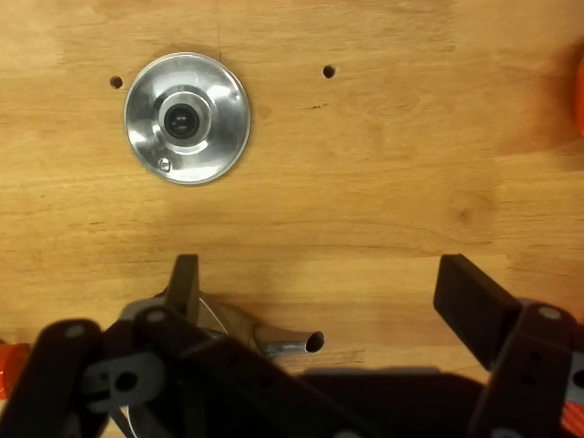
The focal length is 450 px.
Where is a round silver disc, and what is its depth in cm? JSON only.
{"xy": [187, 111], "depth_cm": 31.1}
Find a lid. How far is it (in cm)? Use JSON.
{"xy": [8, 356], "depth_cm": 35.8}
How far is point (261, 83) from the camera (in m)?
0.332
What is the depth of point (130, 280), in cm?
37.1
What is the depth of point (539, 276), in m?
0.352
